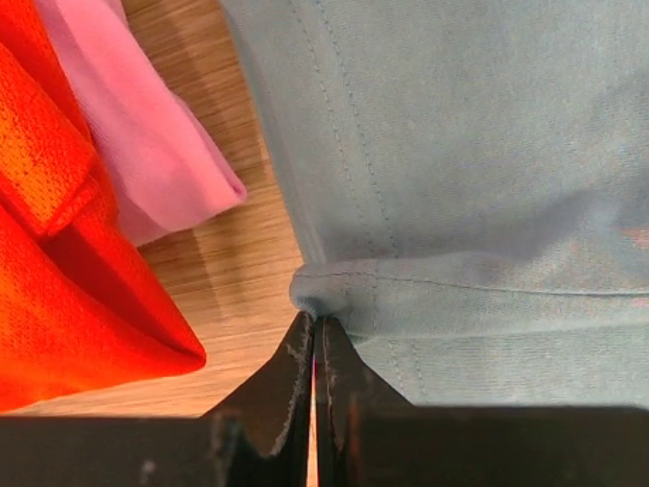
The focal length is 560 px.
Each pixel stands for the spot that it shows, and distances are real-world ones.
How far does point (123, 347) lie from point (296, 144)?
0.235 feet

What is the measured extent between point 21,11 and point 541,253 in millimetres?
132

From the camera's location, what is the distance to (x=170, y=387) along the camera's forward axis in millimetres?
199

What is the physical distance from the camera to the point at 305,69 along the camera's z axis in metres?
0.151

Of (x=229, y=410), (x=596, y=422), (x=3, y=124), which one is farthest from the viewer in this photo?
(x=3, y=124)

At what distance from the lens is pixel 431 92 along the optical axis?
0.475 feet

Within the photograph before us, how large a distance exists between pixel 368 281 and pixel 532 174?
52mm

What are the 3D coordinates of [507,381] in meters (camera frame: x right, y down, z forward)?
(0.054, 0.041, 0.161)

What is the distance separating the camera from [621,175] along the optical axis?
138 mm

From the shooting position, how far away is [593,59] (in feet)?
0.434

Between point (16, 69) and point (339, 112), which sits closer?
point (16, 69)

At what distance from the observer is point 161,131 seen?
142 mm

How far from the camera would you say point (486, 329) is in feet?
0.508

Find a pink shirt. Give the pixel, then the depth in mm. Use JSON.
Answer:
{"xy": [138, 131], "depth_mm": 140}

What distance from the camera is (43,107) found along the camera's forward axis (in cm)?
11.1

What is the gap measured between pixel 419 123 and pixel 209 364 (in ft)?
0.352

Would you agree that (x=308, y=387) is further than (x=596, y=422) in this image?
Yes

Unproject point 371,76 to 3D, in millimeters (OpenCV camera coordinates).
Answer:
(13, -44, 148)
